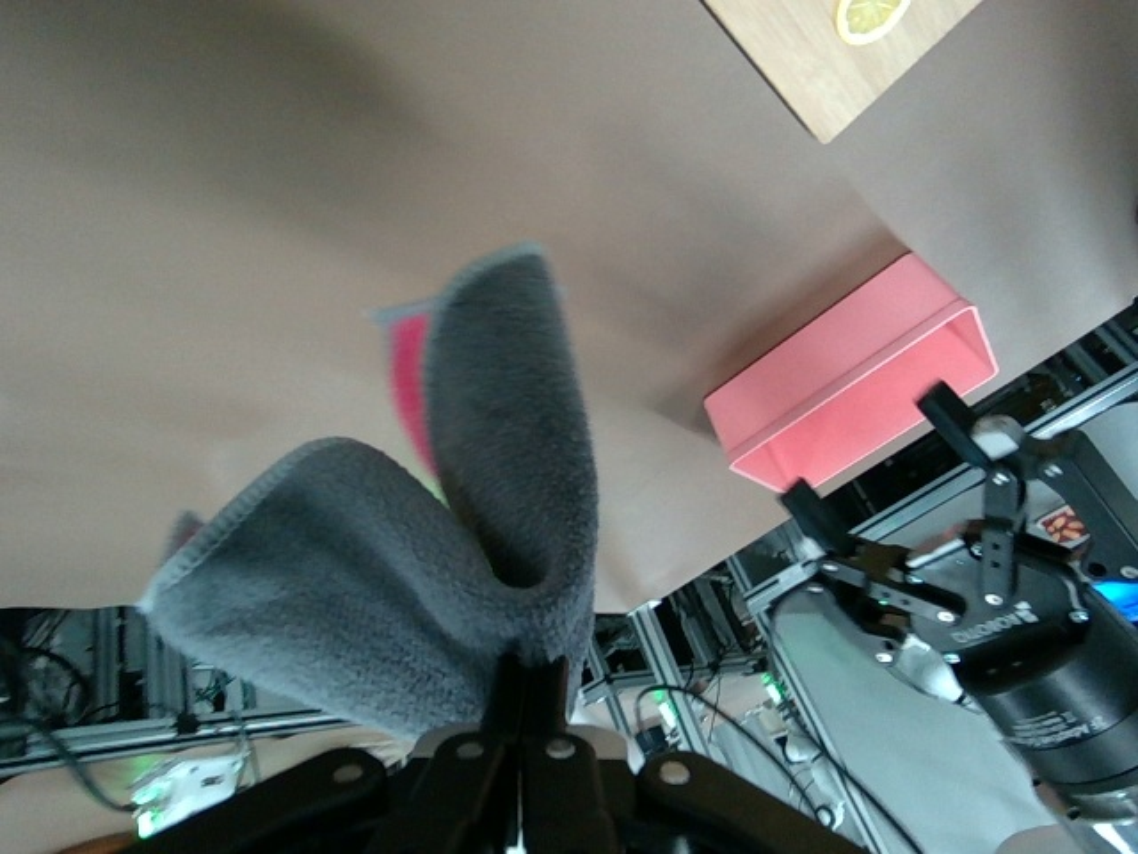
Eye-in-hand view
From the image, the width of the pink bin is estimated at 31.4 cm.
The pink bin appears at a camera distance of 96.0 cm.
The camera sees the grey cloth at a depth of 16.8 cm.
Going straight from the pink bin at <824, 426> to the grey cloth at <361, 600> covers 89.0 cm.
